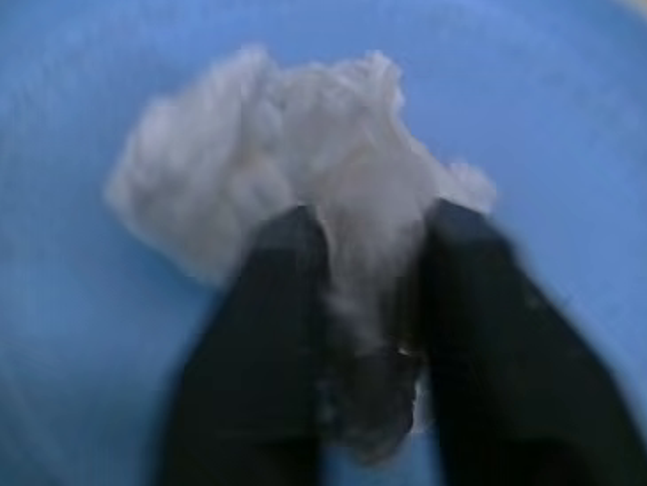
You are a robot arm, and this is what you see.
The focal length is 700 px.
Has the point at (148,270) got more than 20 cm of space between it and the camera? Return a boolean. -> False
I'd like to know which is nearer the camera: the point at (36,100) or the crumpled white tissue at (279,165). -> The crumpled white tissue at (279,165) is in front.
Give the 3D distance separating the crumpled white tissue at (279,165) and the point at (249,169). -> Close to 0.9 cm.
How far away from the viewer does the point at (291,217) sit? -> 9.2 cm.
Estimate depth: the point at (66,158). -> Somewhere near 16.4 cm.
